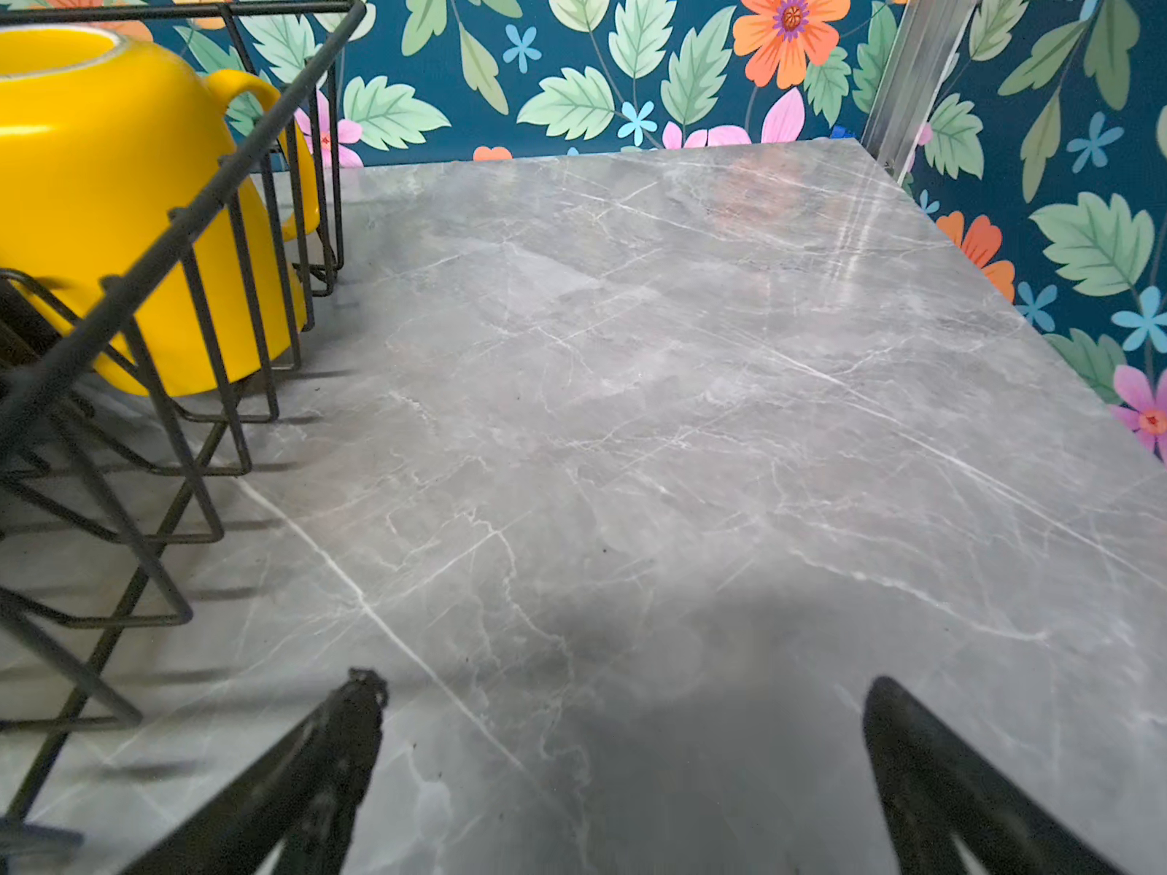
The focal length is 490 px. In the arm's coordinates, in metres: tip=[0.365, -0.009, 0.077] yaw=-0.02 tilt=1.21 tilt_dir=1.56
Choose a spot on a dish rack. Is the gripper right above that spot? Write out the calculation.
Dish rack: at (40, 399)
Where the gripper would land: (615, 767)
Offset right in the picture ≈ -0.090 m
Offset up in the picture ≈ 0.029 m
Picture right, in the arm's axes = (cos(yaw), sin(yaw)) = (cos(-0.02), sin(-0.02)) = (1.000, -0.020)
Picture up, in the arm's axes = (-sin(yaw), cos(yaw)) = (0.020, 1.000)
Move = offset right × picture right + offset up × picture up = -0.090 × (1.000, -0.020) + 0.029 × (0.020, 1.000) = (-0.089, 0.031) m
Target = tip + move = (0.365, -0.009) + (-0.089, 0.031) = (0.276, 0.022) m
Length of the move = √((-0.089)² + 0.031²) = 0.094 m
Lined up (within 0.02 m)? 0.094 ≥ 0.02, so no
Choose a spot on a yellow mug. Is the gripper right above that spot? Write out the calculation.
Yellow mug: at (60, 132)
Where the gripper would land: (615, 767)
Offset right in the picture ≈ -0.148 m
Offset up in the picture ≈ 0.120 m
Picture right, in the arm's axes = (cos(yaw), sin(yaw)) = (cos(-0.02), sin(-0.02)) = (1.000, -0.020)
Picture up, in the arm's axes = (-sin(yaw), cos(yaw)) = (0.020, 1.000)
Move = offset right × picture right + offset up × picture up = -0.148 × (1.000, -0.020) + 0.120 × (0.020, 1.000) = (-0.146, 0.123) m
Target = tip + move = (0.365, -0.009) + (-0.146, 0.123) = (0.219, 0.114) m
Length of the move = √((-0.146)² + 0.123²) = 0.191 m
Lined up (within 0.02 m)? 0.191 ≥ 0.02, so no
